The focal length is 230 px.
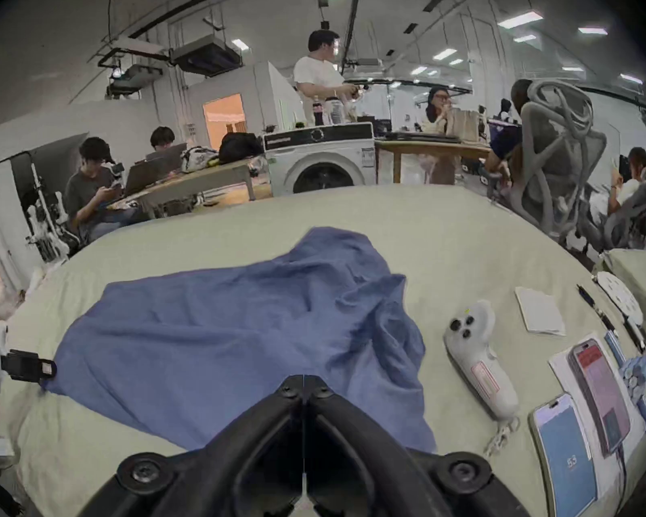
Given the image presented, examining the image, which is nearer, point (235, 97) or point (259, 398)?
point (259, 398)

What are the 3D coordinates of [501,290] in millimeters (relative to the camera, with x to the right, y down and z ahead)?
(285, 43, 294)

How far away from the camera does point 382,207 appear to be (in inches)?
26.46

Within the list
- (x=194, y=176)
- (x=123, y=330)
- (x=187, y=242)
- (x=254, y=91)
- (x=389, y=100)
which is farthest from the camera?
(x=389, y=100)

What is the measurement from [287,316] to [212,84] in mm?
6878

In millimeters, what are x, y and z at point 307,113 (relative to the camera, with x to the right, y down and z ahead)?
(-93, -1043, 1445)

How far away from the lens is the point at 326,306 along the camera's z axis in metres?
0.27

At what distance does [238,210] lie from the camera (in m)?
0.85

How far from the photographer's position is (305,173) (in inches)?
48.21

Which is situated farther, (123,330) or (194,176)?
(194,176)

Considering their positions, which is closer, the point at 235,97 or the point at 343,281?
the point at 343,281

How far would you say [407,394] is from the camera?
0.569ft

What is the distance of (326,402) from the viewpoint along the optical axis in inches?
3.09

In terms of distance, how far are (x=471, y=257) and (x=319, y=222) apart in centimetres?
37.7

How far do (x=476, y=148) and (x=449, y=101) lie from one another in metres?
0.83

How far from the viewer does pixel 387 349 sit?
20.9cm

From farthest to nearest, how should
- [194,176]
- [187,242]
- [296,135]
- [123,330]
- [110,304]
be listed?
1. [296,135]
2. [194,176]
3. [187,242]
4. [110,304]
5. [123,330]

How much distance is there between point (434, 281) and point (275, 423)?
32.9 cm

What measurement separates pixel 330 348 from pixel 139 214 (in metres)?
1.75

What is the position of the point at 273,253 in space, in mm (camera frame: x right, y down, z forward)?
(-103, -11, 468)

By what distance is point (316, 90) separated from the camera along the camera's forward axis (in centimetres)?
123.5

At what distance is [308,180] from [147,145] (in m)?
5.67

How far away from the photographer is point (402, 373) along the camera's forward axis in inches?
7.41
